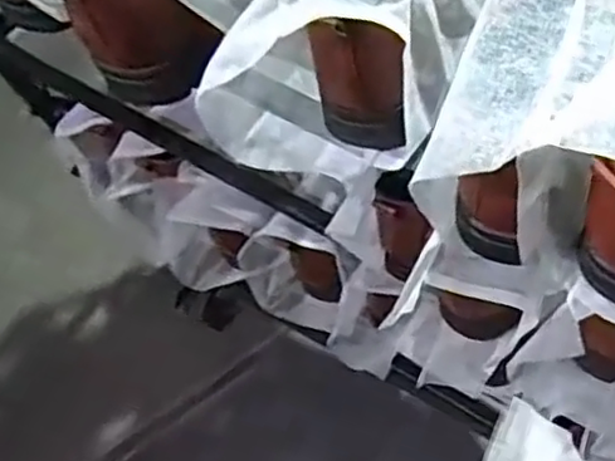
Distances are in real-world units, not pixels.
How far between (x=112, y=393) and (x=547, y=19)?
1.676 m

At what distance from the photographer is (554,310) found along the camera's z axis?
63.0 cm

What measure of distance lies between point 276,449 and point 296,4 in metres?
1.232

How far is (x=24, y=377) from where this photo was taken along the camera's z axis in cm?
191.1

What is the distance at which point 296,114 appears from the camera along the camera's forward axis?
65.9 cm

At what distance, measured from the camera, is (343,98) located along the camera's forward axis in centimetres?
60.4

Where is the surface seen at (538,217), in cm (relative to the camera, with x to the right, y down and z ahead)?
(14.8, -0.8, 48.1)

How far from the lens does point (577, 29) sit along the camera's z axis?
43.8cm

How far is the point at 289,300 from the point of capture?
113.9cm

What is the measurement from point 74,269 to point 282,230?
41.33 inches

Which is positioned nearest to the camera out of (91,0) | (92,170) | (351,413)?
(91,0)

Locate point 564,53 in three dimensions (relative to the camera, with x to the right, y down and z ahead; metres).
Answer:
(0.149, -0.105, 0.431)

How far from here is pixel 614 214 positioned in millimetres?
449

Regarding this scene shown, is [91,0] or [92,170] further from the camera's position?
[92,170]

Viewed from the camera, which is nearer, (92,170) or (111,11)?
(111,11)

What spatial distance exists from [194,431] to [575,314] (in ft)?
4.032

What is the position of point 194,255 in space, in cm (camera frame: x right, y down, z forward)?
(-14.2, 3.4, 117.4)

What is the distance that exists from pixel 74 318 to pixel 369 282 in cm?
114.6

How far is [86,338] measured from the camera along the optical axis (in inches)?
76.13

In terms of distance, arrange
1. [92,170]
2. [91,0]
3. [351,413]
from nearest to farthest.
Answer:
1. [91,0]
2. [92,170]
3. [351,413]

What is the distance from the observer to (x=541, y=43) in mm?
451

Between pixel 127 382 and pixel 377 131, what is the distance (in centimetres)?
145.7

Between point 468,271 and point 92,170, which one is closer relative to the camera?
point 468,271
